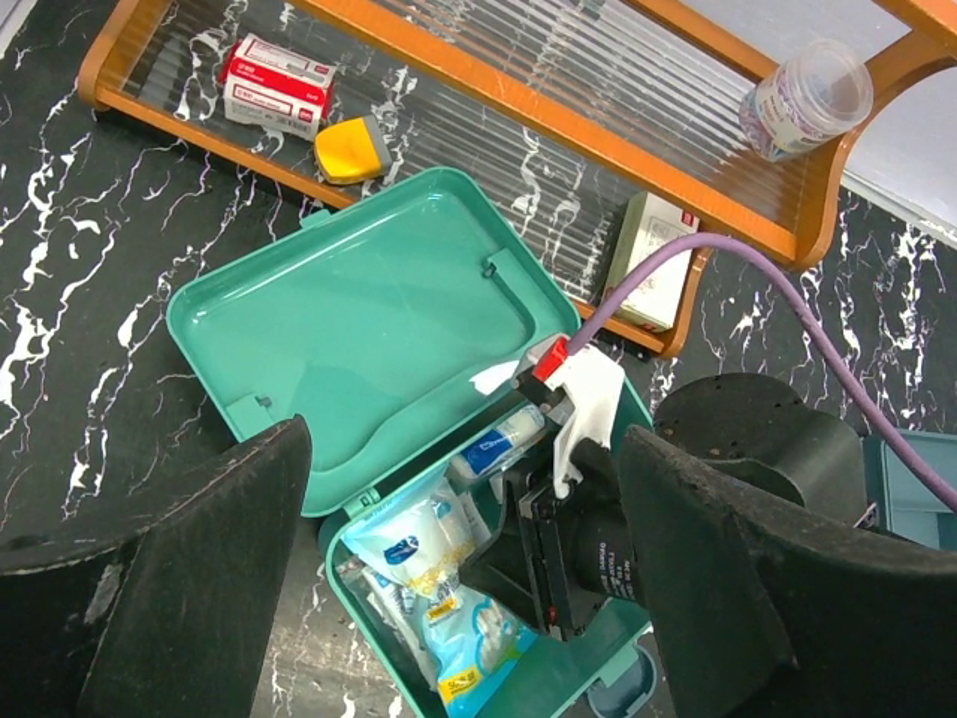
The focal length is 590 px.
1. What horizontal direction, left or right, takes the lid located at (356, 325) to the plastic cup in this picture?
Right.
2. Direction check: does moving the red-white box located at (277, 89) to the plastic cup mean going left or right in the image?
Right.
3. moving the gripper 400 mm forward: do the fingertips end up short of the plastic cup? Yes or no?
No.
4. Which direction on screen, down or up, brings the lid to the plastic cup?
Up.
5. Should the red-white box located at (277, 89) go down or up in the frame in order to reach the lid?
Down.
